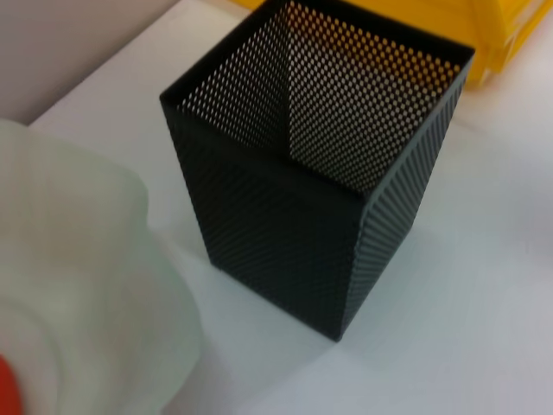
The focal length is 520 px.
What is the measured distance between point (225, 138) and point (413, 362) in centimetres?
12.8

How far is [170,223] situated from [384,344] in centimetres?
11.6

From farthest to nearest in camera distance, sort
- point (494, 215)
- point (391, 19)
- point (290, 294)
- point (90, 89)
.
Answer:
point (90, 89) > point (494, 215) > point (290, 294) > point (391, 19)

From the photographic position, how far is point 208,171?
17.3 centimetres

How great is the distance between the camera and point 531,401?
0.207 m

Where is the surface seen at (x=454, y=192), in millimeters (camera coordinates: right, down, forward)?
(91, -9, 262)

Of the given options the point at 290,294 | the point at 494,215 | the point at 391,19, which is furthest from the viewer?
the point at 494,215

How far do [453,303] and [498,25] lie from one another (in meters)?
0.124

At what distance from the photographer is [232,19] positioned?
1.130 feet

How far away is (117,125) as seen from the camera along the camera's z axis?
0.300 meters

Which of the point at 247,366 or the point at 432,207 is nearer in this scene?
the point at 247,366

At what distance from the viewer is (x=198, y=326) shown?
0.585 ft

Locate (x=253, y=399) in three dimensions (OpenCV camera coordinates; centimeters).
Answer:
(-0.7, 7.6, 21.4)

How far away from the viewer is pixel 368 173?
238 mm

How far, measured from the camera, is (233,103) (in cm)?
19.4

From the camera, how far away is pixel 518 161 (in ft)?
0.885

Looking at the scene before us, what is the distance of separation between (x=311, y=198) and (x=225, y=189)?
0.133 ft

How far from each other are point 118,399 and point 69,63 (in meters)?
0.204

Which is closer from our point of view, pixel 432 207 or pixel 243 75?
pixel 243 75

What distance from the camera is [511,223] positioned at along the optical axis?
25.0 centimetres

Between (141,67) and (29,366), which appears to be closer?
(29,366)

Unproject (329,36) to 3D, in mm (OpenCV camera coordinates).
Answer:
(22, -64, 194)

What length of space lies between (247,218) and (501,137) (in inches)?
6.53
